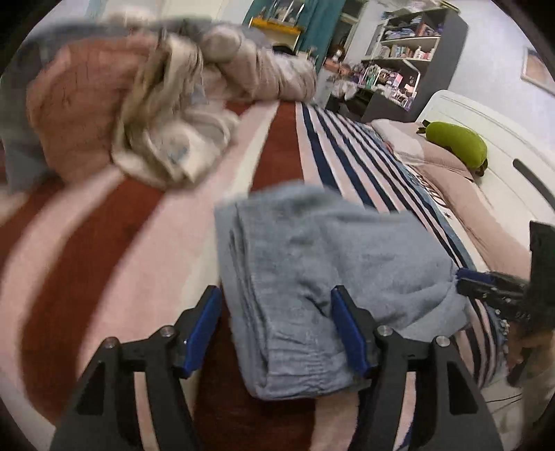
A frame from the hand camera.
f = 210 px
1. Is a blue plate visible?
No.
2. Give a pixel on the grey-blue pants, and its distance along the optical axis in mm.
<312, 278>, 136 mm
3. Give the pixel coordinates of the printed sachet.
Not found.
